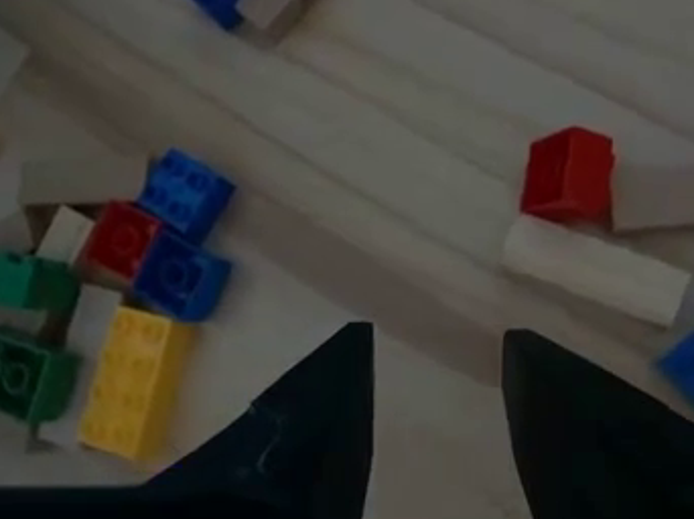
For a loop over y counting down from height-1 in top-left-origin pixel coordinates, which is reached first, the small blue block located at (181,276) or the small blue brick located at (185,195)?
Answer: the small blue block
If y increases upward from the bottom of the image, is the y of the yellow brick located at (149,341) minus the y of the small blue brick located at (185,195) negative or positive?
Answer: negative
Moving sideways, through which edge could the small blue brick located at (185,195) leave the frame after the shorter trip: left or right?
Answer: left
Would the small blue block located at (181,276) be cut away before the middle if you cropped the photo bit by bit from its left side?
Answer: yes
